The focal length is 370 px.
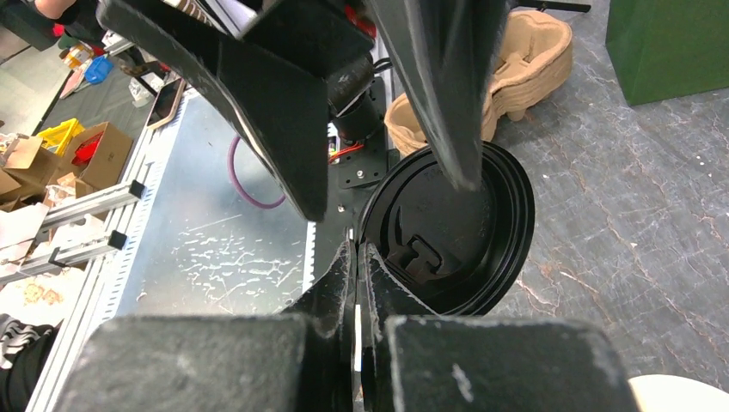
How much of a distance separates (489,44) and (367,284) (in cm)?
9.4

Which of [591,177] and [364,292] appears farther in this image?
[591,177]

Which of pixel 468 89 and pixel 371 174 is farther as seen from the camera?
pixel 371 174

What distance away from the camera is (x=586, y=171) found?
0.386 metres

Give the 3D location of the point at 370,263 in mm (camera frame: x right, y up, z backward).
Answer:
(2, -18, -117)

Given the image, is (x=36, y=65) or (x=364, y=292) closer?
(x=364, y=292)

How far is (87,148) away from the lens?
2.432 meters

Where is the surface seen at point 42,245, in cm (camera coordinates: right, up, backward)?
(-64.3, -7.8, -73.9)

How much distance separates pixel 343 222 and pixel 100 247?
0.463m

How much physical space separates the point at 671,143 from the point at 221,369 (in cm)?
46.7

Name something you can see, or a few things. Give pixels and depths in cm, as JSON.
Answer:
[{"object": "tan moulded cup carrier", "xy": [516, 60], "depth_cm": 43.9}, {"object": "black plastic lid", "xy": [456, 227], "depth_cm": 16.2}]

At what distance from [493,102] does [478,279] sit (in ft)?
0.911

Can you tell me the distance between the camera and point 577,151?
40.0 centimetres

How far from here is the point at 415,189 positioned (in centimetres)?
15.6

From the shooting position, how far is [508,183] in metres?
0.162

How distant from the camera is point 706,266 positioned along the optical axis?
306 millimetres

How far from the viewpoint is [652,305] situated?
30.8 centimetres

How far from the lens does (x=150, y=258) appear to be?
1.966 ft
